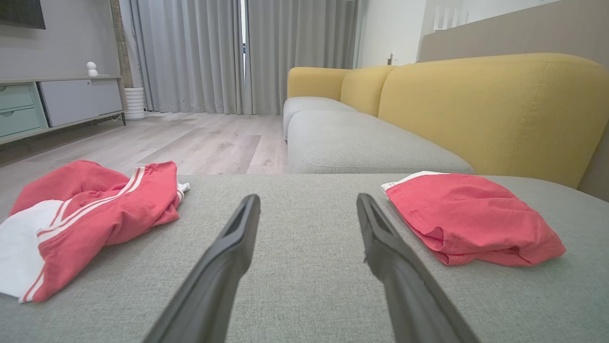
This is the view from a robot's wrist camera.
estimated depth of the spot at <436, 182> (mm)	340
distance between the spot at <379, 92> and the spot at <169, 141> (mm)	1748
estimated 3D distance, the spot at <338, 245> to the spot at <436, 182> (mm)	171
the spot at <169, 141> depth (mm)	2128
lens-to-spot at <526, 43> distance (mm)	964
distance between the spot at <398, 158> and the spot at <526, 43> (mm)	807
